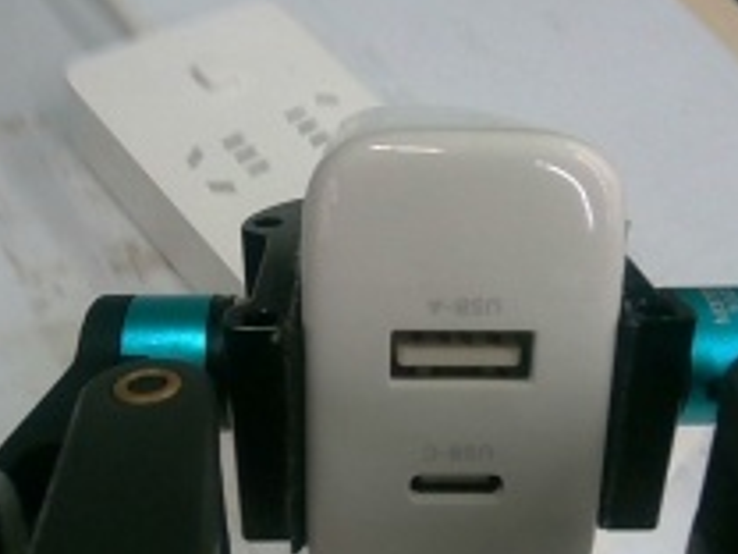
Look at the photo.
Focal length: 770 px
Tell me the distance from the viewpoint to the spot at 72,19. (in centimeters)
Roughly 30.2 centimeters.
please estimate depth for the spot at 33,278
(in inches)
Close to 9.2 inches.
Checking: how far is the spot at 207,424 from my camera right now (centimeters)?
The depth is 7.1 centimeters.
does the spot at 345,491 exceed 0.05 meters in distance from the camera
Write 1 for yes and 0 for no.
1
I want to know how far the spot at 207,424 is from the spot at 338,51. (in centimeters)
28.1 centimeters or so.
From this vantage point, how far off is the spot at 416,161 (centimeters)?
The camera is 8.2 centimeters from the spot at 416,161.
